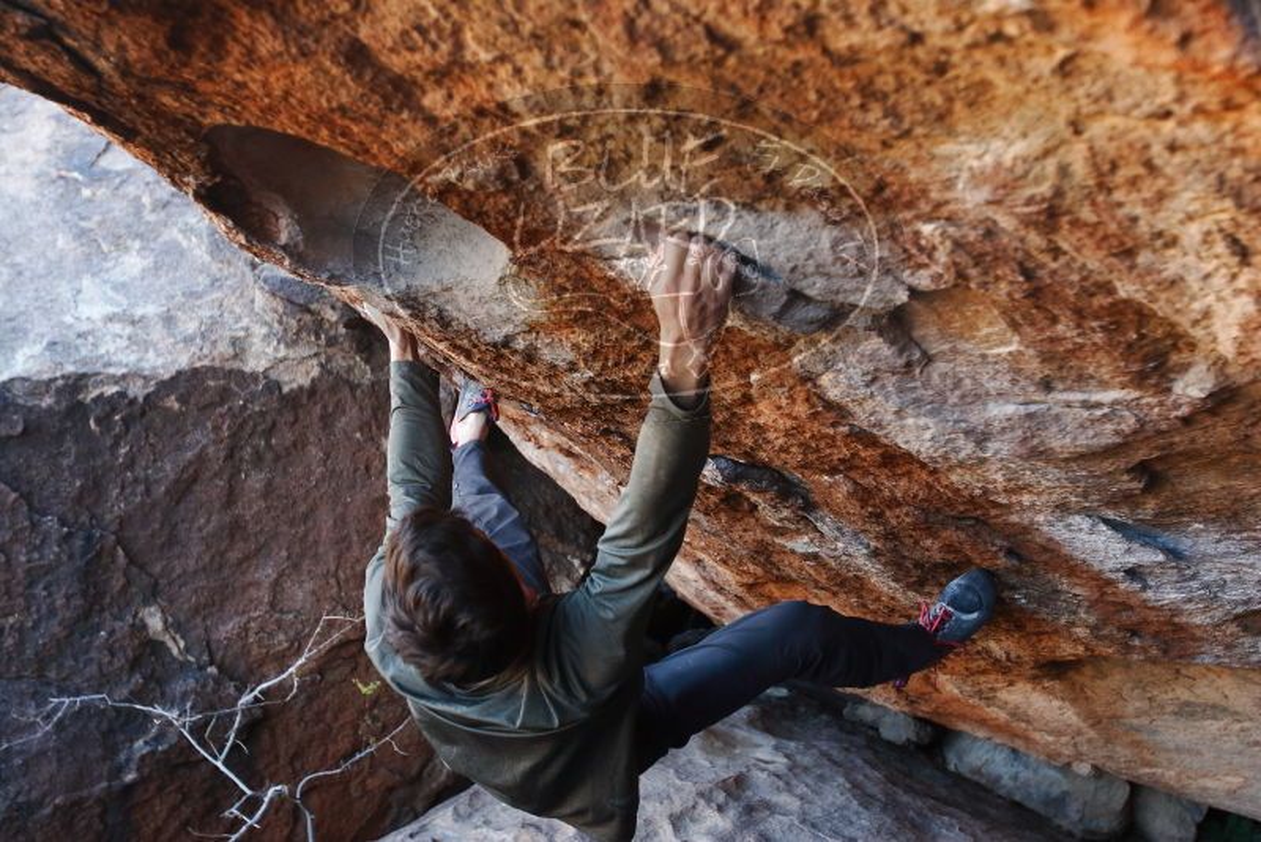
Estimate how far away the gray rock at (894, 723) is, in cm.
372.5
